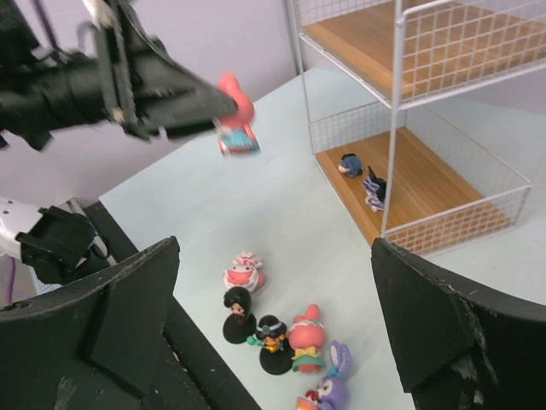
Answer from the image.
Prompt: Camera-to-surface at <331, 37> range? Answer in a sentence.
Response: The depth is 43.7 cm.

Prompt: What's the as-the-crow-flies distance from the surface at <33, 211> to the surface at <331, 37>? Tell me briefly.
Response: Best guess: 46.1 cm.

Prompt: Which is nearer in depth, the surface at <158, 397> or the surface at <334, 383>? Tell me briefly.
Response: The surface at <334, 383>.

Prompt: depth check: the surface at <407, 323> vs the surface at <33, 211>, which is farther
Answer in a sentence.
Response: The surface at <33, 211> lies farther out.

